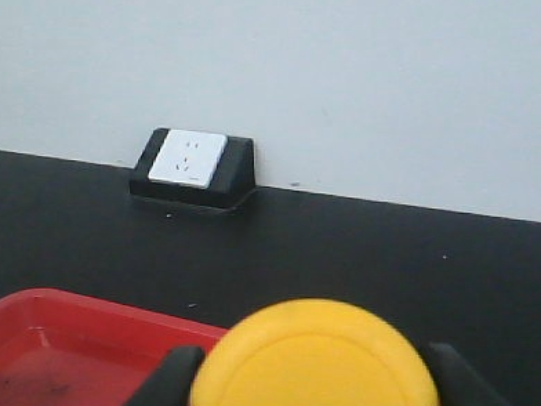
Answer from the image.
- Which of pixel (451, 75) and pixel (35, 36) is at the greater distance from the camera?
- pixel (35, 36)
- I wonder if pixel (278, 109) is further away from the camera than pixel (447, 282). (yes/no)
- yes
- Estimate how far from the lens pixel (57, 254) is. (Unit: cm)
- about 78.7 centimeters
